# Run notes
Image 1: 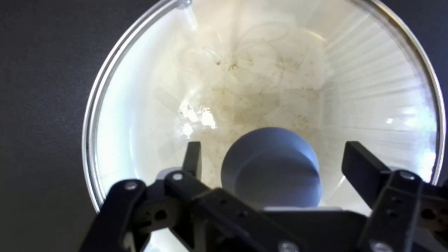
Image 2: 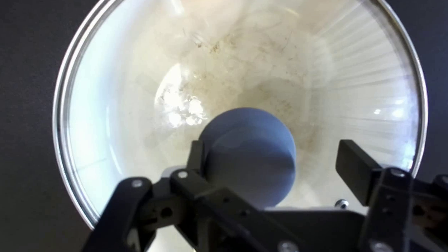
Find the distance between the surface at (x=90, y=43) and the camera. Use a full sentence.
The depth of the surface at (x=90, y=43) is 18.7 centimetres.
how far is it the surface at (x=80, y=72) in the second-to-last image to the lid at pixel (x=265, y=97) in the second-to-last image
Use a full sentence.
As the crow flies, the surface at (x=80, y=72) in the second-to-last image to the lid at pixel (x=265, y=97) in the second-to-last image is 18.6 centimetres.
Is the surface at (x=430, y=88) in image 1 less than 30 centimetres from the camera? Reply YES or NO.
YES.
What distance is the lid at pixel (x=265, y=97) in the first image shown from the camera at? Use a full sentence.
Along the camera's viewing axis, the lid at pixel (x=265, y=97) in the first image shown is 26.3 centimetres out.
